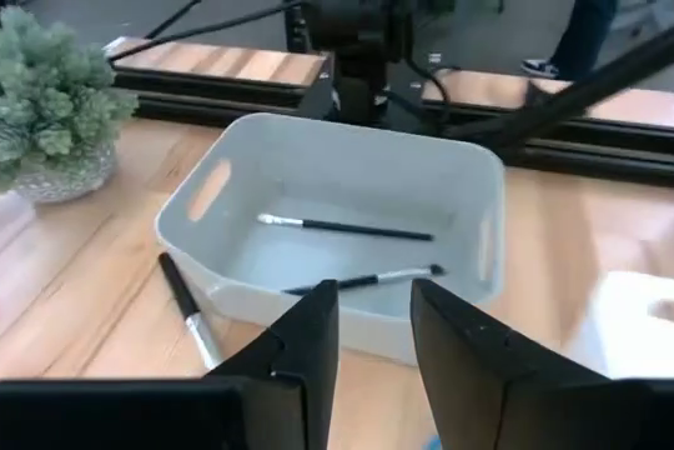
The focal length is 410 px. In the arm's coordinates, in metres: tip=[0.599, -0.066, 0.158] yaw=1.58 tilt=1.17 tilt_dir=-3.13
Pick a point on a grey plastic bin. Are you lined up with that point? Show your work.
Grey plastic bin: at (295, 168)
Spot straight below the gripper: below the picture
Offset right in the picture ≈ -0.052 m
Offset up in the picture ≈ 0.216 m
Picture right, in the arm's axes = (cos(yaw), sin(yaw)) = (cos(1.58), sin(1.58)) = (-0.009, 1.000)
Picture up, in the arm's axes = (-sin(yaw), cos(yaw)) = (-1.000, -0.009)
Move = offset right * picture right + offset up * picture up = -0.052 * (-0.009, 1.000) + 0.216 * (-1.000, -0.009) = (-0.216, -0.054) m
New position = tip + move = (0.599, -0.066) + (-0.216, -0.054) = (0.383, -0.120) m
Length of the move = sqrt((-0.216)^2 + (-0.054)^2) = 0.223 m
Lined up (within 0.02 m)? 0.223 >= 0.02, so no
